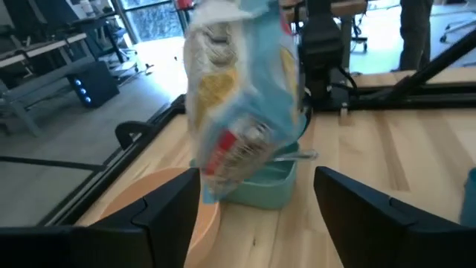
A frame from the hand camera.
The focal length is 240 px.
- what's the forward distance to the bowl at column 204, row 235 from the fingertips along the tool axis
Give it in m.
- about 0.095 m
- can u tell if the bowl at column 204, row 235 is left or right of gripper
- left
- In the wrist camera's image, what's the vertical gap between the bowl at column 204, row 235 and the gripper's pointing direction, in m?
- down: 0.119 m
